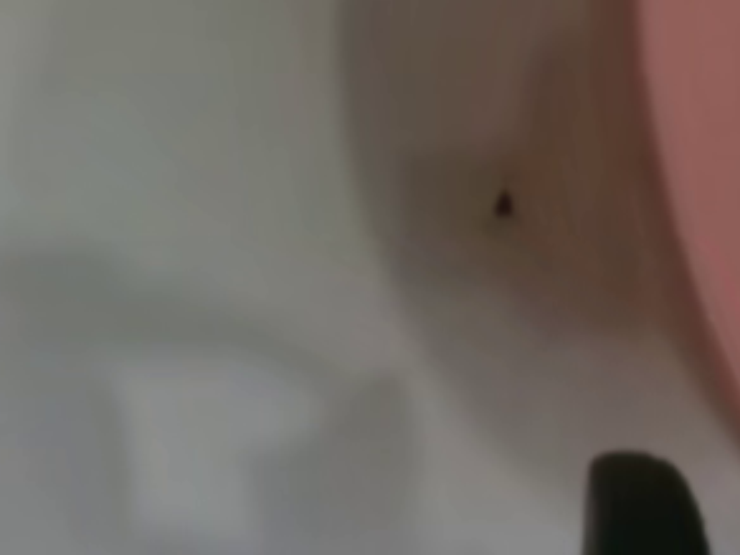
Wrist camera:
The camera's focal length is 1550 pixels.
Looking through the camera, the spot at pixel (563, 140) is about 31.7 centimetres away.
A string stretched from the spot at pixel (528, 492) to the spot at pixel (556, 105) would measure 7.9 centimetres.
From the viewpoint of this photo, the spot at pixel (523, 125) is 31.4 centimetres away.
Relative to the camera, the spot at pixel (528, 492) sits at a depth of 30.9 centimetres.
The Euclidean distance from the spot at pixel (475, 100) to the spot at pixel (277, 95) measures 4.1 centimetres.
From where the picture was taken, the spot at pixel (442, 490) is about 30.3 centimetres away.
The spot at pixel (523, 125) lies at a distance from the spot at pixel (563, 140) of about 0.9 centimetres.
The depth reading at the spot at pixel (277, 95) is 29.7 centimetres.
